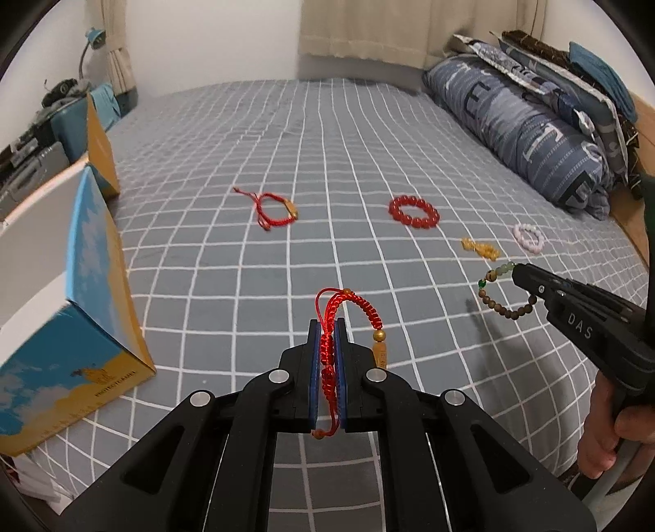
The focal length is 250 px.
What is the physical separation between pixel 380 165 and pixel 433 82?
80.7cm

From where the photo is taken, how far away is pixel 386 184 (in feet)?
1.30

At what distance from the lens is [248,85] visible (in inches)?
32.36

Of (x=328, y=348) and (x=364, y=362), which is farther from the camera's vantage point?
(x=328, y=348)

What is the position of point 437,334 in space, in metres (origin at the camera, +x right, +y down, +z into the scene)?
(0.104, 0.061, 0.213)

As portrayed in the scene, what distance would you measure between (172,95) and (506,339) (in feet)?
4.54

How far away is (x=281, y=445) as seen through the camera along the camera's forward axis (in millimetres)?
144

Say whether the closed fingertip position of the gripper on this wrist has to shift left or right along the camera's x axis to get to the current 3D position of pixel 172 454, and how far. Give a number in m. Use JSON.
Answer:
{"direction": "left", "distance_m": 0.040}

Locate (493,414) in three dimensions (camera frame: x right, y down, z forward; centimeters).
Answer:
(14.6, 12.8, 15.5)

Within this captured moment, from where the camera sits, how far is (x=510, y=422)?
147 mm

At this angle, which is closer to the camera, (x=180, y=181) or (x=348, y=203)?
(x=348, y=203)

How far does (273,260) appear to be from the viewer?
0.852 ft

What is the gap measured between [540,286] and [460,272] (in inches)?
5.15

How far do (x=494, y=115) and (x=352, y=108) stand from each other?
0.48 meters

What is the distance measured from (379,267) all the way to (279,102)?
2.584ft

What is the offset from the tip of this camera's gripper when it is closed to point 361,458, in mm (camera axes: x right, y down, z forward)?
(25, 98, 8)

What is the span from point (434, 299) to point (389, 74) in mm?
1148

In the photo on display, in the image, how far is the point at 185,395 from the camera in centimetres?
16.2

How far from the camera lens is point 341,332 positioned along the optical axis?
107 mm

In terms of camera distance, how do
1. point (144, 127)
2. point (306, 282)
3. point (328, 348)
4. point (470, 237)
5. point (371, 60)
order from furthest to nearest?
point (371, 60) → point (144, 127) → point (470, 237) → point (306, 282) → point (328, 348)

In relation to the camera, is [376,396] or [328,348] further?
[328,348]

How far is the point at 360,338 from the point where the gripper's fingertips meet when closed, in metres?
0.09

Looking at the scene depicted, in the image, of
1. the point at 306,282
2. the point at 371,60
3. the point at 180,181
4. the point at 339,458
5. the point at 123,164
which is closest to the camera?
the point at 339,458

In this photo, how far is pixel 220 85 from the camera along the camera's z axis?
821mm

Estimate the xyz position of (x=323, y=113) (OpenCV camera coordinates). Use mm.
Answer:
(-8, -493, 691)

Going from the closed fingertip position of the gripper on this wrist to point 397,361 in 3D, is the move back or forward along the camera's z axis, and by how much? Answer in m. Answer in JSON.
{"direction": "forward", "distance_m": 0.064}

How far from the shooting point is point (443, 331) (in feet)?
0.71
